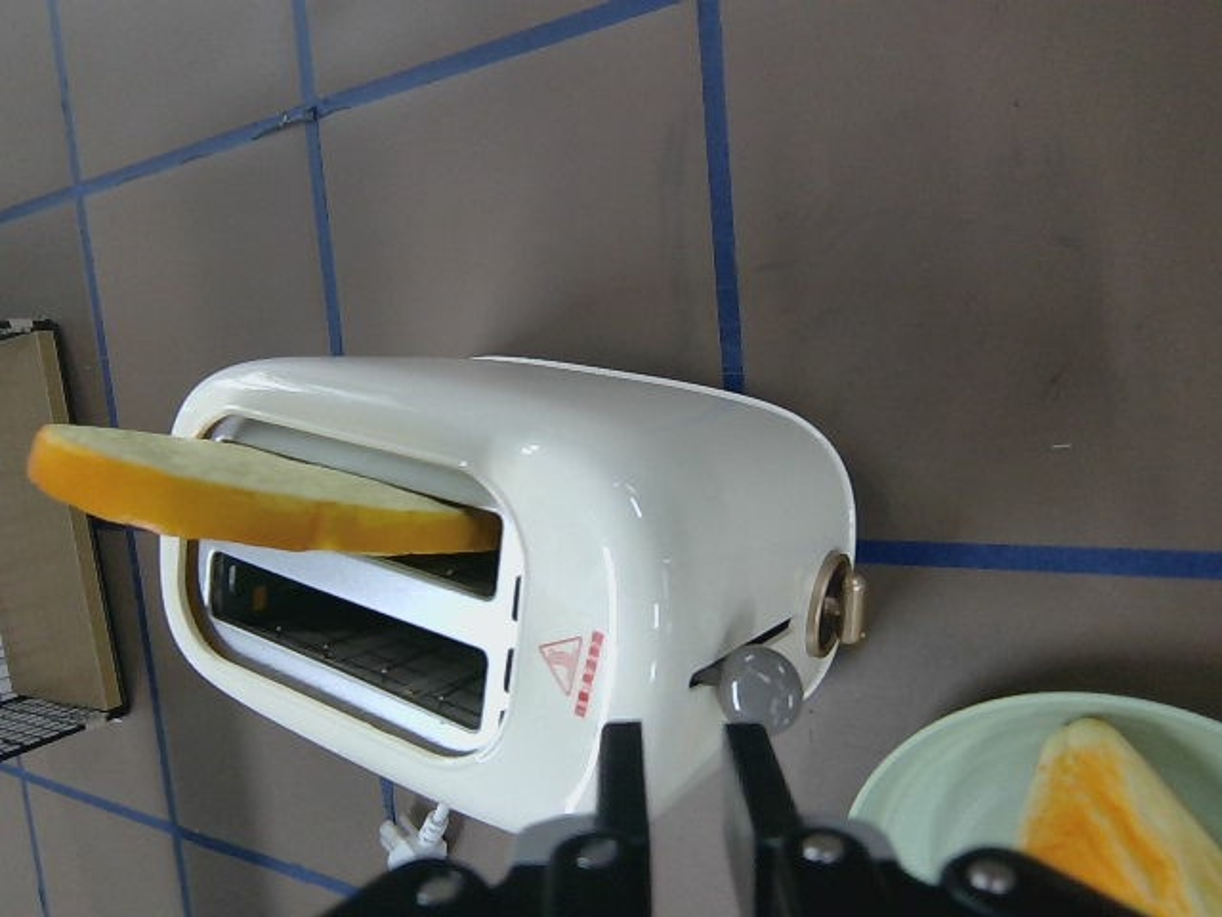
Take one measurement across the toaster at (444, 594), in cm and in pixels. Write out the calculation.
True size ≈ 25.8 cm
Edge pixels: (163, 594), (862, 594)
Size in the image = 862 - 163 = 699 px
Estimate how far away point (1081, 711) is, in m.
0.32
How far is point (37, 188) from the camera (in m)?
0.65
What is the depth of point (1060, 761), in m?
0.31
